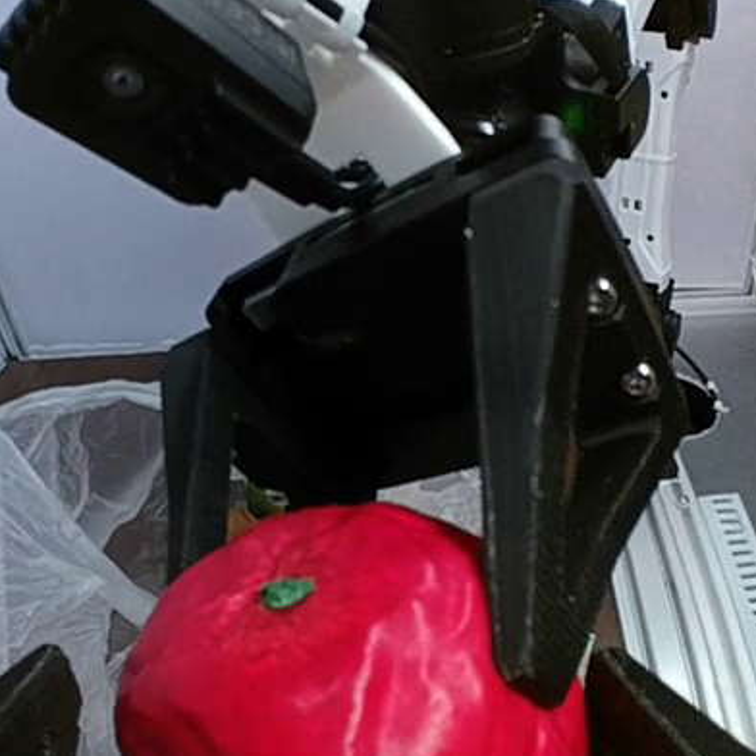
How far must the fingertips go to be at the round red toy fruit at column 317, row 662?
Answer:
About 30 millimetres.
